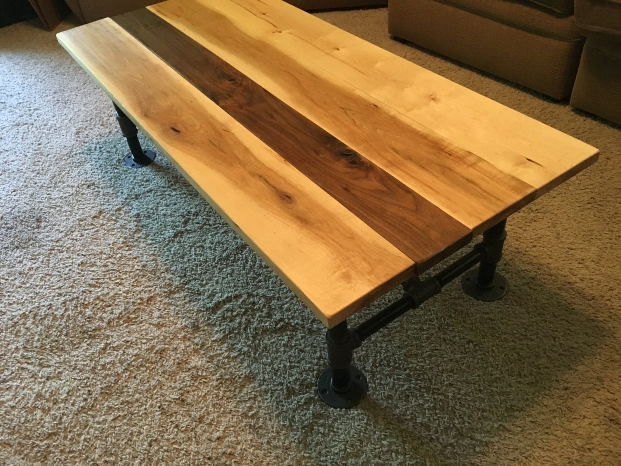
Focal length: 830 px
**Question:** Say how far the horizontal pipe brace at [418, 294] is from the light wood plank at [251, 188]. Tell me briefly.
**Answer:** Roughly 39 cm in a straight line.

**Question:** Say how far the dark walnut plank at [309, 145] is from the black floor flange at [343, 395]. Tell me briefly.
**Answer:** Roughly 52 cm in a straight line.

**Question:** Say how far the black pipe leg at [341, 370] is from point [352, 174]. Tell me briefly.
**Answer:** Roughly 40 cm in a straight line.

